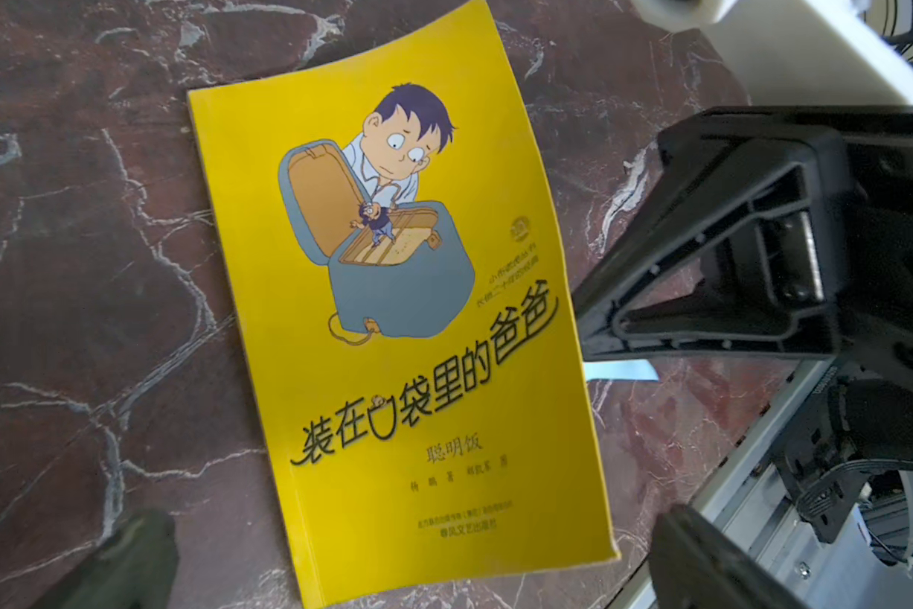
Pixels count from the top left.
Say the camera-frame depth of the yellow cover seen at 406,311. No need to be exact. Looks like 20 centimeters.
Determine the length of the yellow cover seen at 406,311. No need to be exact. My estimate is 21 centimeters.
